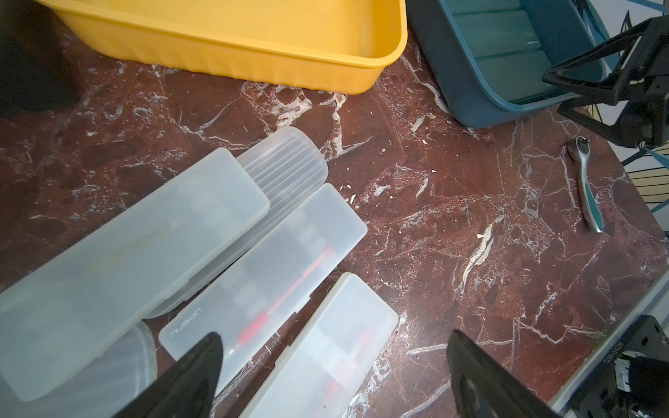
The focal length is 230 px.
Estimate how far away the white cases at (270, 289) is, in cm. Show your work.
True span ≈ 7.0 cm
Opposite edges: (239, 258), (293, 313)
Span in the image = √((293 − 239)² + (313 − 258)²) = 77 px
Distance = focal length × true span / span in the image = 230 × 7.0 / 77 = 20.9 cm
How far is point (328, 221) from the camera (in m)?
0.25
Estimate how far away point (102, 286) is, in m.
0.17
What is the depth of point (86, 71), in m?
0.24
